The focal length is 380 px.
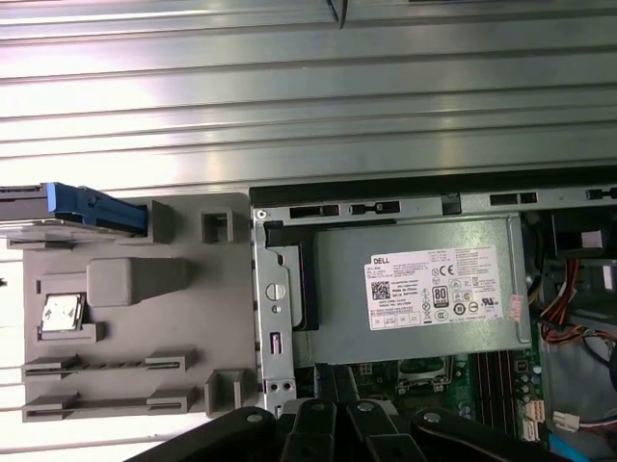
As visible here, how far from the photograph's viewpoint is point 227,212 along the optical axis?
33.2cm

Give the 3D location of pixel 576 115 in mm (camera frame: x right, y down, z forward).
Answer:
(277, -125, 390)

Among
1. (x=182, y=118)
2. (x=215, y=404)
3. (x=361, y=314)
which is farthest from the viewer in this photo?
(x=182, y=118)

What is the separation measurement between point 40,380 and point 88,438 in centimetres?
7.6

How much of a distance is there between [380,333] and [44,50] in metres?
0.423

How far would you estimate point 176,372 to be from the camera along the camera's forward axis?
36.0 centimetres

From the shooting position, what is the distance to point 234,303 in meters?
0.366

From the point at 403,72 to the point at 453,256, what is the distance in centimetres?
24.6

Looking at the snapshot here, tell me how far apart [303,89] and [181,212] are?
172 mm

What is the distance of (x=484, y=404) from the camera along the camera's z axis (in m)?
0.350

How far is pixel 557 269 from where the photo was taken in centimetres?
33.7

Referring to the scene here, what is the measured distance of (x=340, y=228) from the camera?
21.7 centimetres

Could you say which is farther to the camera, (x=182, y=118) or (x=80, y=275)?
(x=182, y=118)

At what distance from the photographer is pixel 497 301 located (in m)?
0.218

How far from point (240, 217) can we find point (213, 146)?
0.077m

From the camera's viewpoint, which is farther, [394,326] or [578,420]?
[578,420]

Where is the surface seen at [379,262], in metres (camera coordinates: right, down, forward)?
(0.040, 0.015, 0.217)

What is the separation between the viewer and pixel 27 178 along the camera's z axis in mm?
373

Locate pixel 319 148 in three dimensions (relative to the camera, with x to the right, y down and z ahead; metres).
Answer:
(0.011, -0.088, 0.381)

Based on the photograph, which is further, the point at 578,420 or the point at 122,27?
the point at 122,27

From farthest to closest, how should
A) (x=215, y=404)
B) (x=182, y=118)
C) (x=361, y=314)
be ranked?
1. (x=182, y=118)
2. (x=215, y=404)
3. (x=361, y=314)

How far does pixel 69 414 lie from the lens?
0.344m

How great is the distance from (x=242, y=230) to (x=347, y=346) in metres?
0.187
